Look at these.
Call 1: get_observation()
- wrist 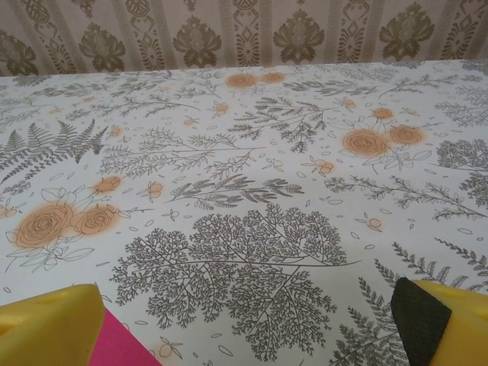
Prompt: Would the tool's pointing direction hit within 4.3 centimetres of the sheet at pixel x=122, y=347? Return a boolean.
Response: false

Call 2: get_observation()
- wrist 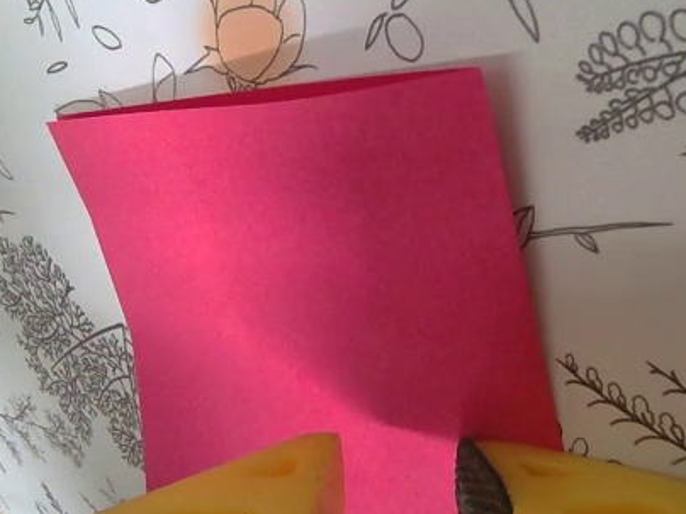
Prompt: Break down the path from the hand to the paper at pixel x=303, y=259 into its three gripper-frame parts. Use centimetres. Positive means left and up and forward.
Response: +1.6, +2.5, +1.3

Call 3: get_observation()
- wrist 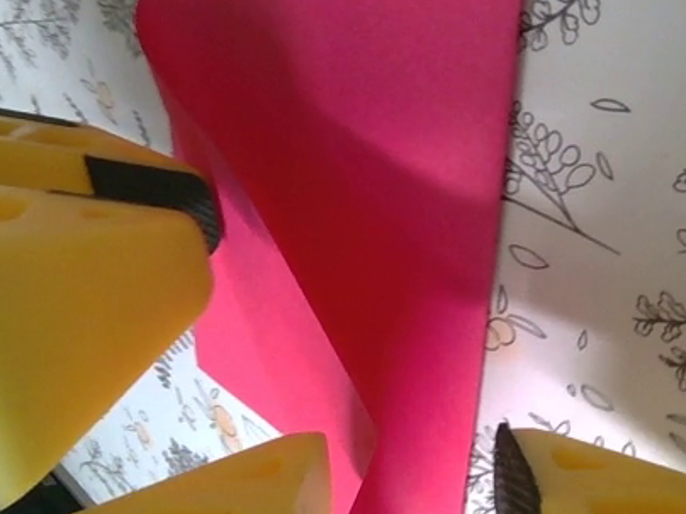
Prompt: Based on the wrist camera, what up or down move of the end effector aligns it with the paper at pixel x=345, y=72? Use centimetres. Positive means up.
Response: +4.6

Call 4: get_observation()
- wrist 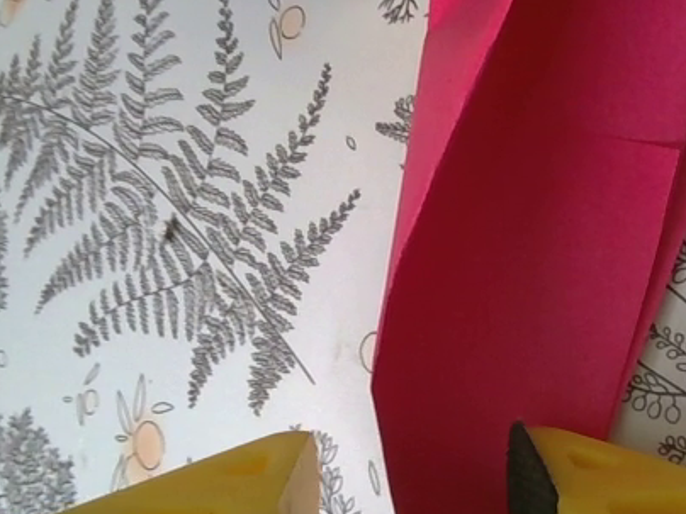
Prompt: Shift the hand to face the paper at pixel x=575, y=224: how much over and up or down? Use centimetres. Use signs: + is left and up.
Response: -2.3, +2.8

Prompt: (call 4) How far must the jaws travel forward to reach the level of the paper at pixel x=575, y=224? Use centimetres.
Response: 1.8

